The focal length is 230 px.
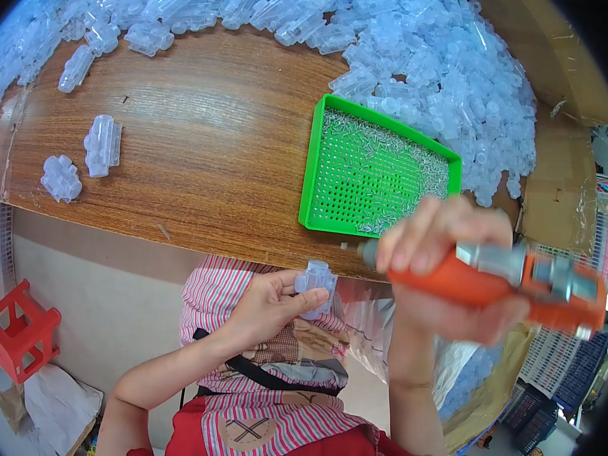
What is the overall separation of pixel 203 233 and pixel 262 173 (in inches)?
3.63

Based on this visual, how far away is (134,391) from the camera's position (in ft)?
0.583

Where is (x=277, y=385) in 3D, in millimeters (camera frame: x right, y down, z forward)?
(-36, 238, 291)

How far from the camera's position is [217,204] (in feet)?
0.784

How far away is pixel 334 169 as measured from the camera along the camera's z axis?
263 mm

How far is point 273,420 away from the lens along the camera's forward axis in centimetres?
18.2

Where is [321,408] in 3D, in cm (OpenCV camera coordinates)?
(2.5, 21.0, 21.2)

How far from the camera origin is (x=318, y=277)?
259mm

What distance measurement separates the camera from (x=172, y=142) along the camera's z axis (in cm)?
21.2

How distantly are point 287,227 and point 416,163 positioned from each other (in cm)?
20.5

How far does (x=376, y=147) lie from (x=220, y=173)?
0.191 meters

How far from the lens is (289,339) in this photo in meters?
0.342

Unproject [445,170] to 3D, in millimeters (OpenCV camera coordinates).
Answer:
(230, -95, 318)

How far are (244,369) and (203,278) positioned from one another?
16.0 cm

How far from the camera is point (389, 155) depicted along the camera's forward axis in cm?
28.2

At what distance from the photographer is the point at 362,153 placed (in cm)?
27.0

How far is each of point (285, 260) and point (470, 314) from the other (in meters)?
0.207
